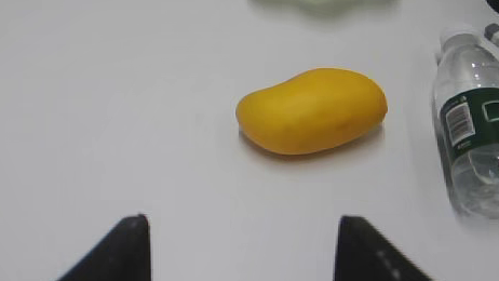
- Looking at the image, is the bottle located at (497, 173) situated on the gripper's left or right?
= right
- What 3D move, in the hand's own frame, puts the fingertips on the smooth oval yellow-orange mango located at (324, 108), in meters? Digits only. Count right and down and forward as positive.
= [0.067, 0.068, 0.271]
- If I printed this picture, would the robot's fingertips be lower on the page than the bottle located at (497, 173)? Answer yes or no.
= yes
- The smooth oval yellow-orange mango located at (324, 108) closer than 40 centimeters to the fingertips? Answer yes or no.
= yes
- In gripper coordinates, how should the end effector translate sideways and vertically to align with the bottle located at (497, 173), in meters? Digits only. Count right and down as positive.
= [0.179, 0.098]
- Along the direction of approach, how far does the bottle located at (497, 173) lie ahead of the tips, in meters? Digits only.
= 0.227
